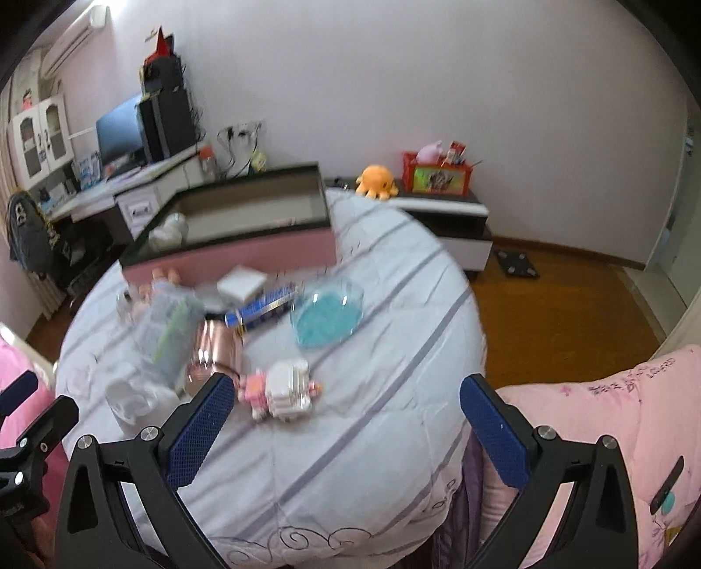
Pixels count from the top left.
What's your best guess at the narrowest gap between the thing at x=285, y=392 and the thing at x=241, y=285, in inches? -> 3.4 inches.
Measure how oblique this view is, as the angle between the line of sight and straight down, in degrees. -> 49°.
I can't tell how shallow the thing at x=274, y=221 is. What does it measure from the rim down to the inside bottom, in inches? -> 2.0 inches.
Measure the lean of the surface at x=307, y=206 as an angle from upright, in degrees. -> 88°.
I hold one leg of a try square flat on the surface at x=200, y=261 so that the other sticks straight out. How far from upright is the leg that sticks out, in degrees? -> 87°.
